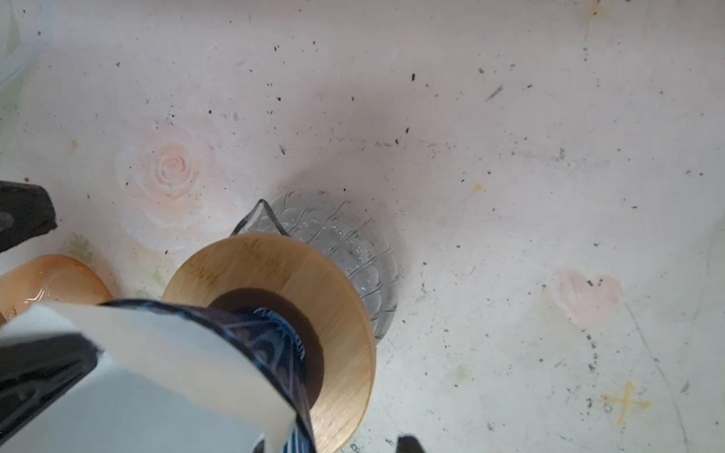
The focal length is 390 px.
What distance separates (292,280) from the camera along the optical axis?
0.15 meters

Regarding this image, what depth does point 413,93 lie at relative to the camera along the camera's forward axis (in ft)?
0.79

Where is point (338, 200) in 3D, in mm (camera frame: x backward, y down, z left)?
(-257, -15, 17)

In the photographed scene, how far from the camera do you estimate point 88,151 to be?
28.7 cm

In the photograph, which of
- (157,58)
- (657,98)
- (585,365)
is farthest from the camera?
(157,58)

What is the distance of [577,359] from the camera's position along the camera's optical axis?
0.24m

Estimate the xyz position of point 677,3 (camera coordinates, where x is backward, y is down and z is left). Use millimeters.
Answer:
(-212, -106, -159)

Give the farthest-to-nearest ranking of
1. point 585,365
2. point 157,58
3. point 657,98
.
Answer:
point 157,58, point 585,365, point 657,98

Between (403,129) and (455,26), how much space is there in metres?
0.06

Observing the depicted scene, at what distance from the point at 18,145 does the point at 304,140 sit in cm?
24.5

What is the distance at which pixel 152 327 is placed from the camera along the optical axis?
0.306 feet

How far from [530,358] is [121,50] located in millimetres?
342

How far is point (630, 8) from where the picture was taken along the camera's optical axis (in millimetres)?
215

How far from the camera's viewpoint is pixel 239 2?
9.89 inches

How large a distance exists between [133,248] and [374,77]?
8.59 inches

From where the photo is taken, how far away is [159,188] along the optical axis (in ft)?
0.92

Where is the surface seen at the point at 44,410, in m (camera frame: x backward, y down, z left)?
(-0.104, 0.050, 0.092)

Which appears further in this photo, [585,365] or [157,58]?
[157,58]

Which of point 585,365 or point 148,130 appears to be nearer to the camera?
point 585,365

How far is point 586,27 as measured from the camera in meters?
0.22

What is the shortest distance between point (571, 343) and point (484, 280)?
0.06m

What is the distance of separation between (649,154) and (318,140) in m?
0.19
